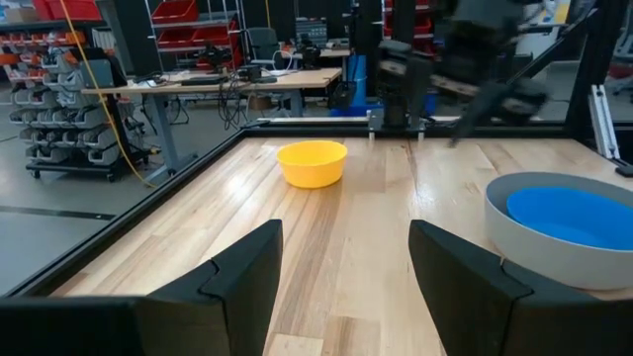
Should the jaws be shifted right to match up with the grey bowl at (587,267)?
Yes.
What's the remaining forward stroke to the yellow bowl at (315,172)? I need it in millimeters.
392 mm.
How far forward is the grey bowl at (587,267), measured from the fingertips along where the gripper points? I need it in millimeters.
Still 137 mm.
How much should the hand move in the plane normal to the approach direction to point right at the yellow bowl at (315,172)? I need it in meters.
It's 0.018 m to the left and 0.107 m down in the gripper's frame.
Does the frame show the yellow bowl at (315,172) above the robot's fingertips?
Yes.
